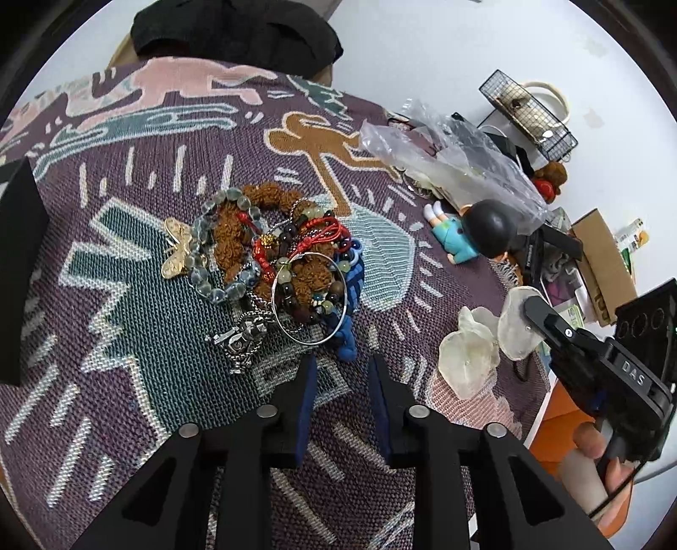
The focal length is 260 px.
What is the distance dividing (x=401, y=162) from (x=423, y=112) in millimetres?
138

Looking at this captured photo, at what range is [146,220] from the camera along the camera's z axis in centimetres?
13.1

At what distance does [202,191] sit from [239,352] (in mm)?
123

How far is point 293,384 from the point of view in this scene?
0.092m

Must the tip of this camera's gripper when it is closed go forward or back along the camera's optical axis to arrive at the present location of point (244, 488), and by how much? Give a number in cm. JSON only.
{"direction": "back", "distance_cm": 8.6}

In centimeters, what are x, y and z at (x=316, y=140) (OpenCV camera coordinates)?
(-2.8, -17.8, 26.3)

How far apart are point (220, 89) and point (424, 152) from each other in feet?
0.954

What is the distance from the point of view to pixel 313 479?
116 millimetres

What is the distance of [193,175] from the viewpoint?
16.4cm

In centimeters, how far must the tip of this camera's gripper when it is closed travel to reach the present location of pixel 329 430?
4.2

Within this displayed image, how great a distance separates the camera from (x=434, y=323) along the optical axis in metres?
0.211

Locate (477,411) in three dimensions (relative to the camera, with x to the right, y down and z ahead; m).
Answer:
(0.124, 0.106, 0.195)

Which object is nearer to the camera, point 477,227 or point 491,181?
point 477,227

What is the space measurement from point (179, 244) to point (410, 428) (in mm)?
151

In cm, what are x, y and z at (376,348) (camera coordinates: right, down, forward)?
(2.4, 3.7, 17.3)

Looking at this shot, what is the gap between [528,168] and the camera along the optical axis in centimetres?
48.7

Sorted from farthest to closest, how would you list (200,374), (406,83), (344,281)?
(406,83) → (344,281) → (200,374)

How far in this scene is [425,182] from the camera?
0.983 feet

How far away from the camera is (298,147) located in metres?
0.241

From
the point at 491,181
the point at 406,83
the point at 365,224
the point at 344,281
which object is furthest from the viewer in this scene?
the point at 406,83

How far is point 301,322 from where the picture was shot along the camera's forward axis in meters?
0.146

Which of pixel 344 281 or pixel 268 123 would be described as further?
pixel 268 123

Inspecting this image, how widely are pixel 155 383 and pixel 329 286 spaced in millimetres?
114

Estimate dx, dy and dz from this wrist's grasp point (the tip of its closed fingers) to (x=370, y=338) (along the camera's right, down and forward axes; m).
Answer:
(0.020, -0.005, 0.044)

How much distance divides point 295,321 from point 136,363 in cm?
9.7

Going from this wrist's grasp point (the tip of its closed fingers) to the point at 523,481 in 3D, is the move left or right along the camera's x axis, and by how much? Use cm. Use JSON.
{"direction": "right", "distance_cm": 4.9}

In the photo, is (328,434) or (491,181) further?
(491,181)
